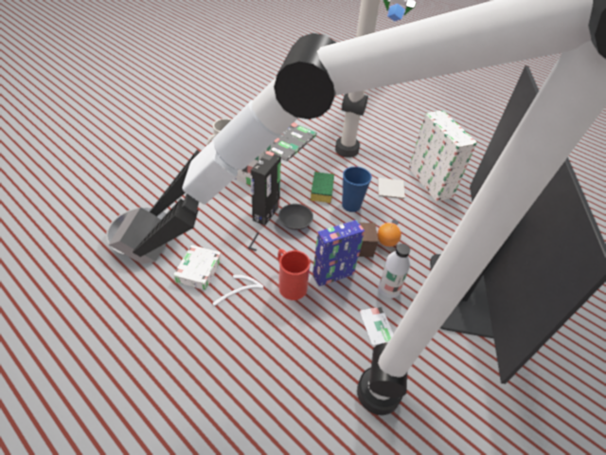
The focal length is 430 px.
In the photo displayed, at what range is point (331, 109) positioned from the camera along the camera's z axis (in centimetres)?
155.1

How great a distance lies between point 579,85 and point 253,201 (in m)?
0.832

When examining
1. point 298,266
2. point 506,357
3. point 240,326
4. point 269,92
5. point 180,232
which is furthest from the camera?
point 298,266

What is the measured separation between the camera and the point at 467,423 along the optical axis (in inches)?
32.12

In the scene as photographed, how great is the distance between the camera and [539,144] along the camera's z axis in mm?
375

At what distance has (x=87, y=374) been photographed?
0.836 meters

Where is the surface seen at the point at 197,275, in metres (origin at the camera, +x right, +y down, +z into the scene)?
(-0.242, 0.110, 0.978)

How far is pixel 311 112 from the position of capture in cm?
46.4

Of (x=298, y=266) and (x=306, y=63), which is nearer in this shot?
(x=306, y=63)

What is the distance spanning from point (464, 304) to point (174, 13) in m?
1.892

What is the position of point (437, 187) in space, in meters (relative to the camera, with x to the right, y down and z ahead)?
(0.386, -0.115, 1.220)

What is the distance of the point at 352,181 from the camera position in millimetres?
1184

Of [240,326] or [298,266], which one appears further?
[298,266]

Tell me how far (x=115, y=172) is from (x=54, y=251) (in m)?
0.311

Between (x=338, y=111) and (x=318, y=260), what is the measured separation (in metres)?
0.771

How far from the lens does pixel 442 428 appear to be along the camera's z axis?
80.6 centimetres

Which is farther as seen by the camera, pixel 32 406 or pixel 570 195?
pixel 32 406

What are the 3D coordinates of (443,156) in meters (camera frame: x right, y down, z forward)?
(0.385, -0.193, 1.165)

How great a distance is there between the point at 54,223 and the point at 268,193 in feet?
1.835

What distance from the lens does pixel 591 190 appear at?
4.340 ft

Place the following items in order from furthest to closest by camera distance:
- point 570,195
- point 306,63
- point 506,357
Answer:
point 506,357
point 570,195
point 306,63

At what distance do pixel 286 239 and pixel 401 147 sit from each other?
567 mm

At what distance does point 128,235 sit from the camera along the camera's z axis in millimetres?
592
